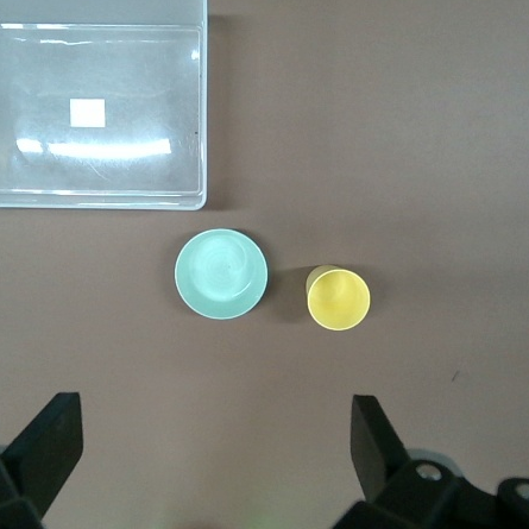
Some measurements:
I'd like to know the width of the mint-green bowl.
I'd estimate 12.2 centimeters.
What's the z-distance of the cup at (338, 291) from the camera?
62.1 centimeters from the camera.
